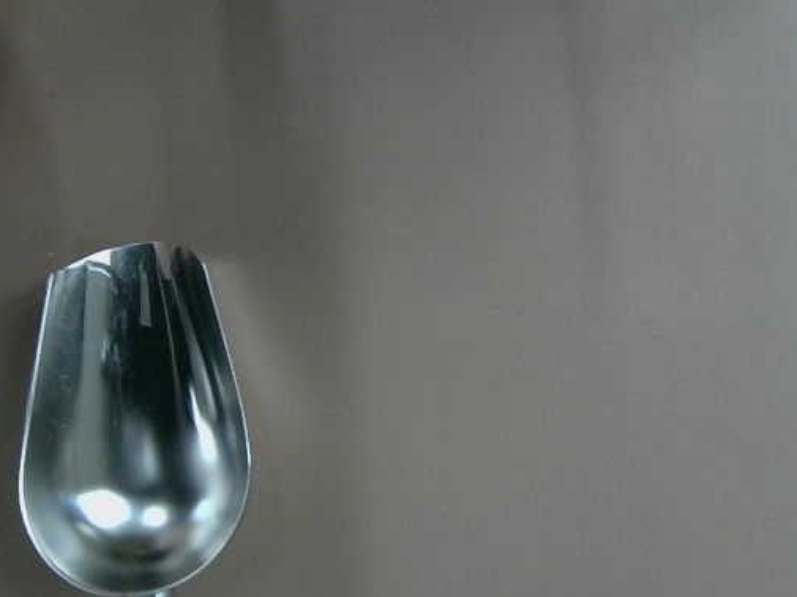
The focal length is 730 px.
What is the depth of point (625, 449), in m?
0.332
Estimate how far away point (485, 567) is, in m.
0.337
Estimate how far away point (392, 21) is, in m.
0.323
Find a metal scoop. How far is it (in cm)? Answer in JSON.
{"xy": [133, 460], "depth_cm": 30.3}
